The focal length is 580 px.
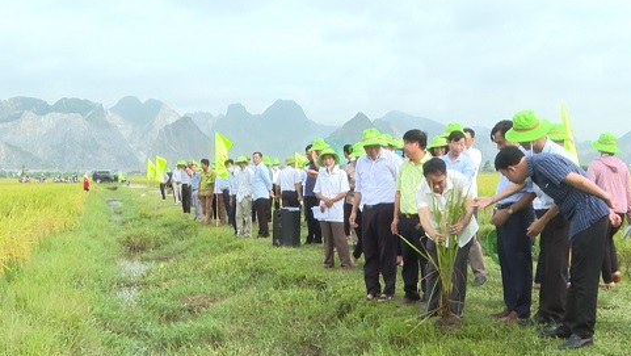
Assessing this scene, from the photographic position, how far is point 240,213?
1119 cm

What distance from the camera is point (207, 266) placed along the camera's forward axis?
308 inches

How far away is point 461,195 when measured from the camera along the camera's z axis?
4336mm

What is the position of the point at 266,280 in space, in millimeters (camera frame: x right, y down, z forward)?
(-577, 1224, 6884)

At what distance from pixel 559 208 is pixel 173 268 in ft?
18.1

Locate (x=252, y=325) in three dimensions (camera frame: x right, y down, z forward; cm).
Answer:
(-56, 131, 512)

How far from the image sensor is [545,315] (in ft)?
14.8

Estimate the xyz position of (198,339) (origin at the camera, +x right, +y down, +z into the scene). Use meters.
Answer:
(-0.97, 1.35, 4.82)

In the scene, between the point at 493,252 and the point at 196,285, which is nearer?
the point at 493,252

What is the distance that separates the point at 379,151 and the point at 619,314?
269 cm

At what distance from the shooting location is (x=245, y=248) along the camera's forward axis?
29.8 feet

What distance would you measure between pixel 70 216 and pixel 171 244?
4665 millimetres

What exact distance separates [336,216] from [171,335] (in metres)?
3.07

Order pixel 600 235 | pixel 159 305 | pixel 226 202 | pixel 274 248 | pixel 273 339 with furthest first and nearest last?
1. pixel 226 202
2. pixel 274 248
3. pixel 159 305
4. pixel 273 339
5. pixel 600 235

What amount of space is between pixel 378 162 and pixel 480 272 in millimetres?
1828

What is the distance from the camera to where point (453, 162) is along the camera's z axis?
20.0 feet

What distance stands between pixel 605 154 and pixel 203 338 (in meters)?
4.48

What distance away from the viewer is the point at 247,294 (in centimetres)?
619

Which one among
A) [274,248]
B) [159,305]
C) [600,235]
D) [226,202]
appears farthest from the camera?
[226,202]

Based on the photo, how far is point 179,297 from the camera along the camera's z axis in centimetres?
646

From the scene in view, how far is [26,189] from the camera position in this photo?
21.4 meters

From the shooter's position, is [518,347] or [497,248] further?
[497,248]

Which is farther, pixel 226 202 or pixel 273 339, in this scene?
pixel 226 202
